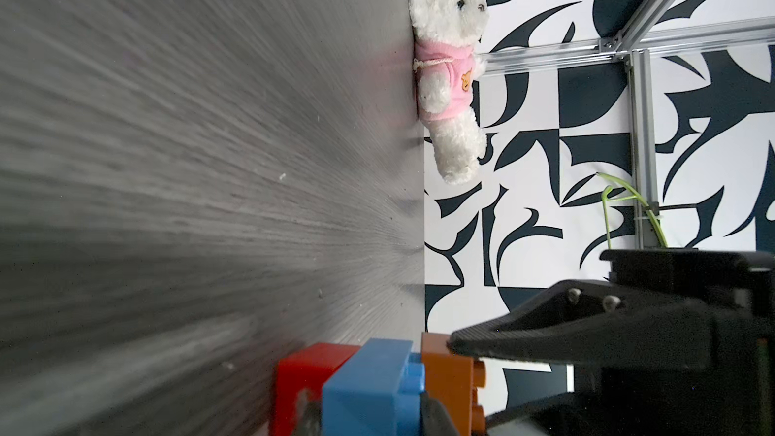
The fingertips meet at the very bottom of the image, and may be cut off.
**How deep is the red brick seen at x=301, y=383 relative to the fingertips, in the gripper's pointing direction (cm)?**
0.9 cm

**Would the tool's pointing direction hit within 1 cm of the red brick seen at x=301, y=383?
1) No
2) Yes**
1)

